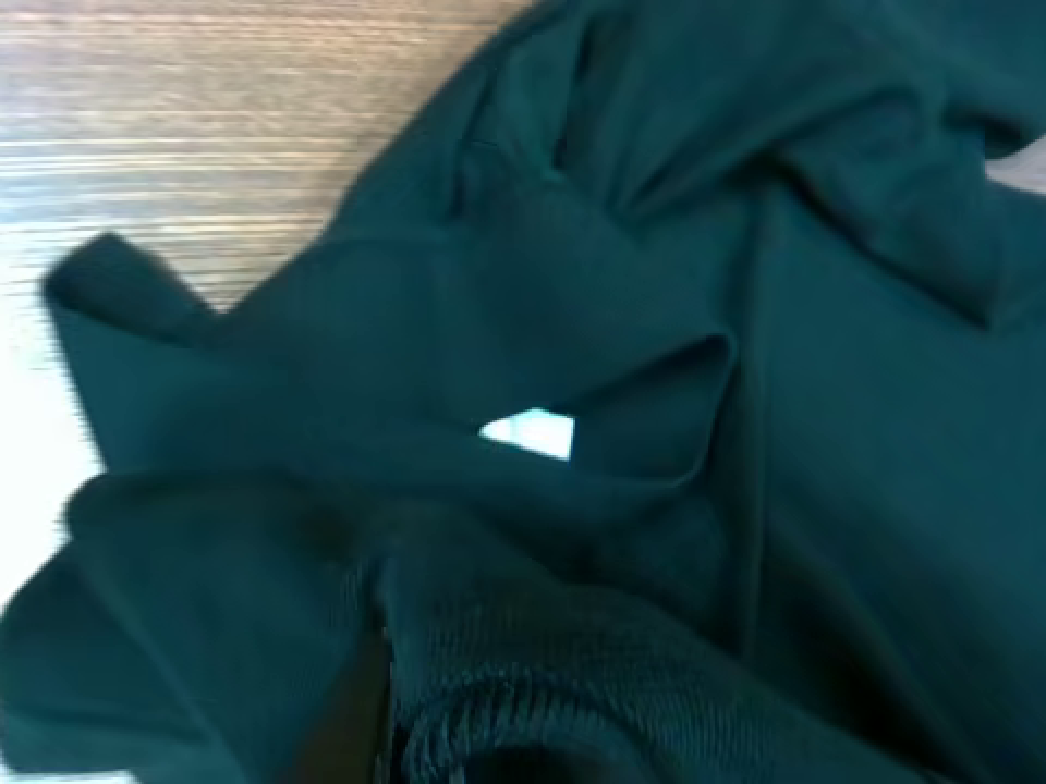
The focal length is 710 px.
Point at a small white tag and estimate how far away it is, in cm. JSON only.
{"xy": [530, 436], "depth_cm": 22.0}
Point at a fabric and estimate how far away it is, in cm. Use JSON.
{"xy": [646, 327], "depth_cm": 20.8}
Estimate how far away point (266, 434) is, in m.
0.20
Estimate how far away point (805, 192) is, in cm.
23.4
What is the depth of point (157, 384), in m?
0.19
